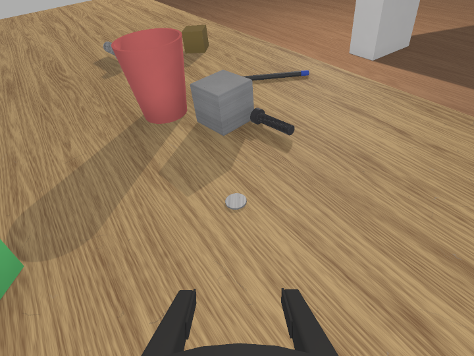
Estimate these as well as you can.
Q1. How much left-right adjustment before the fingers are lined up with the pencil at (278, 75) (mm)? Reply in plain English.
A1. Seen from the wrist camera, the pencil at (278, 75) is offset from the fingertips by 62 mm to the right.

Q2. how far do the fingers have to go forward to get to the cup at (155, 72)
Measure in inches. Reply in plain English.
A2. The gripper's remaining advance to be level with the cup at (155, 72) is 9.9 in.

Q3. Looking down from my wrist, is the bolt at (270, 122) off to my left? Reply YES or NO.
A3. NO

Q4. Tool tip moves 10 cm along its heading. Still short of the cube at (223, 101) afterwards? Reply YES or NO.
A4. YES

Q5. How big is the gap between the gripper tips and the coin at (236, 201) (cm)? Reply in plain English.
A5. From the fingertips, the distance to the coin at (236, 201) comes to 16.0 cm.

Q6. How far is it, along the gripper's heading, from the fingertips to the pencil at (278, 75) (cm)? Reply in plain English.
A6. Moving straight along its axis, the tool tip reaches the level of the pencil at (278, 75) after 37.6 cm.

